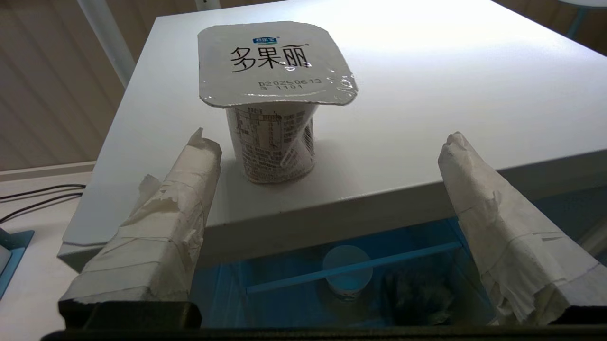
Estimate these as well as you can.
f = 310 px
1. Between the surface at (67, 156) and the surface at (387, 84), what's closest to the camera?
the surface at (387, 84)
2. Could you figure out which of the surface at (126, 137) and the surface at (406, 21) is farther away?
the surface at (406, 21)
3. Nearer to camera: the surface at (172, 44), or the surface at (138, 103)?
the surface at (138, 103)
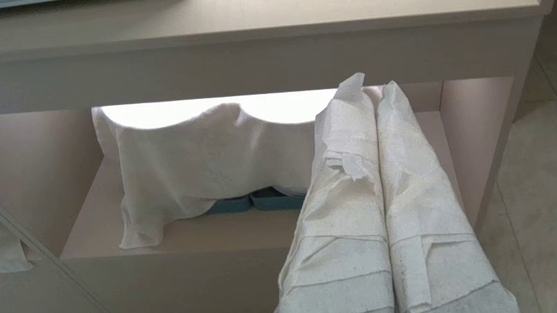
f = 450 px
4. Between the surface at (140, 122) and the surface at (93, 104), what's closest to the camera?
the surface at (93, 104)
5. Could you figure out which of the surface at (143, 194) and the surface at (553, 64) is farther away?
the surface at (553, 64)
